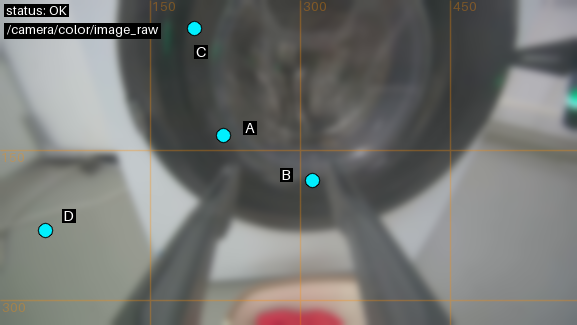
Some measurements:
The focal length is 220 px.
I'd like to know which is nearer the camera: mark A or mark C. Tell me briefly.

Mark C sits closer.

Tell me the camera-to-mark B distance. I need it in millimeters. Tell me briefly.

It's 381 millimetres away.

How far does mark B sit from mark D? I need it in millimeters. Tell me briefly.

They're about 885 millimetres apart.

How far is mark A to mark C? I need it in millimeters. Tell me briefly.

Around 141 millimetres.

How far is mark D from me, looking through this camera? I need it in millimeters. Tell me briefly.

664 millimetres or so.

